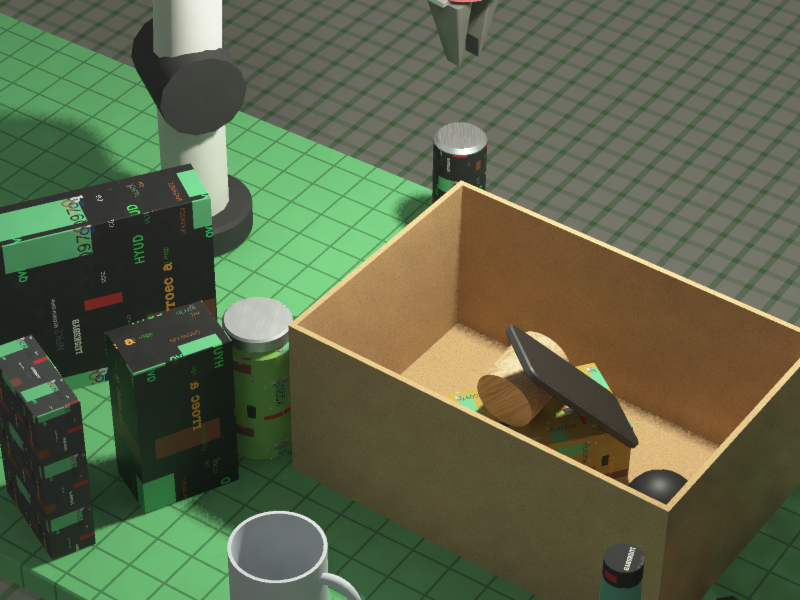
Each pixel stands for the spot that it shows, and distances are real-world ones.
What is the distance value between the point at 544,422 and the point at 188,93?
1.564 ft

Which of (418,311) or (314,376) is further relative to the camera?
(418,311)

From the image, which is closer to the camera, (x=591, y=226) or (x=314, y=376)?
(x=314, y=376)

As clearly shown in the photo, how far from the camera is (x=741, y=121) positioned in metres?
3.710

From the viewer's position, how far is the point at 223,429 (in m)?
2.018

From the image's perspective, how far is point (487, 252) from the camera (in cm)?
215.5

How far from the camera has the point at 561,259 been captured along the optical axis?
209.9 centimetres

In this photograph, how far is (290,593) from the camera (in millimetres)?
1843

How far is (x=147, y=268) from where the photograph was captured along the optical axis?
6.901 ft

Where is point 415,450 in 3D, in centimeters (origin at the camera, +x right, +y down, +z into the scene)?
(1.3, 12.8, 195.4)

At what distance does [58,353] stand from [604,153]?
167.0 cm

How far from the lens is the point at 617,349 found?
6.946 ft

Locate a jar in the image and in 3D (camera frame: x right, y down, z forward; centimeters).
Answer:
(261,375), at (-12.2, 6.6, 201.4)

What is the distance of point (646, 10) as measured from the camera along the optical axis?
13.006 ft

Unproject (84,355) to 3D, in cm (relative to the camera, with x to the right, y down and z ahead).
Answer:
(-29.4, 5.2, 213.7)

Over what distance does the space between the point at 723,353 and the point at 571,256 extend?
6.54 inches

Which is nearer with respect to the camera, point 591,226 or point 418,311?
point 418,311

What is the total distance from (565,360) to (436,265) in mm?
197
